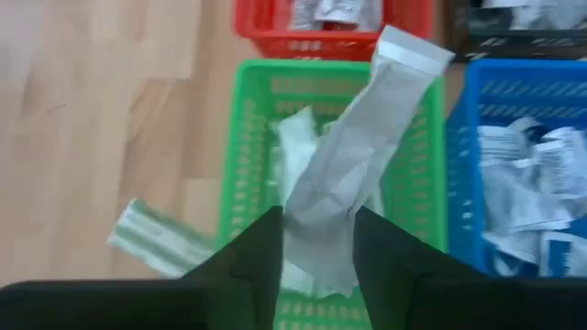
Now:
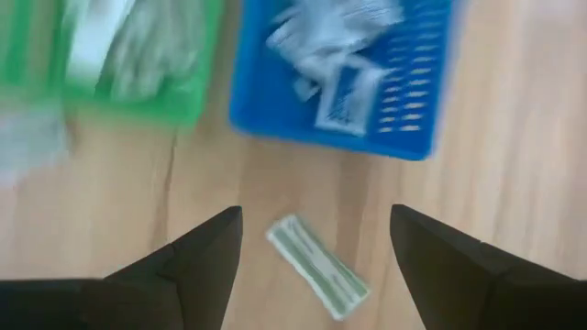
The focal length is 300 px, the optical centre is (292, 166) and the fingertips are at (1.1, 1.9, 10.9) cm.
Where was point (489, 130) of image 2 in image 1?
out of view
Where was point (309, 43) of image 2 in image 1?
[504, 230]
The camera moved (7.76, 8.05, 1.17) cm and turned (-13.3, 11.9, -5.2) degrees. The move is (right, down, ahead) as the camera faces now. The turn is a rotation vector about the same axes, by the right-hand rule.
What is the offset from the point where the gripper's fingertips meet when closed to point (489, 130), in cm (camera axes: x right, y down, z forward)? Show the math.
Match in image 1: out of view, so can't triangulate
Depth by eye ≈ 24.7 cm
Right of the camera ≈ 16.4 cm
Down from the camera ≈ -3.0 cm
From the fingertips = (right, down, depth) - fingertips = (16.4, -3.0, 24.7) - (1.1, 1.9, 10.9) = (15.3, -4.9, 13.8) cm
Is that point where the fingertips would close? no
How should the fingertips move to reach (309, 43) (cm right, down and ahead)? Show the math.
Match in image 1: (504, 230)
Lens distortion: small
Without the rotation = (504, 230) rotated by (13.3, -11.9, 5.2) degrees = (415, 170)
Parallax in y = 170 - 43 = 127 px
Pixels from centre = 170 - 166 = 4 px
Depth = (focal length · move down - pixels from centre · move ahead) / parallax = (300 · 8.05 - 4 · 1.17) / 127 = (2415 - 4.68) / 127 = 2410.32 / 127 = 19.0 cm
Right of the camera = (x - centre x) · depth / focal length = (309 - 292) · 19.0 / 300 = 1.1 cm
Down from the camera = (y - centre y) · depth / focal length = (43 - 166) · 19.0 / 300 = -7.8 cm
From the fingertips = (right, down, depth) - fingertips = (1.1, -7.8, 19.0) - (1.1, 1.9, 10.9) = (0.0, -9.7, 8.1) cm
Is that point where the fingertips would close? no
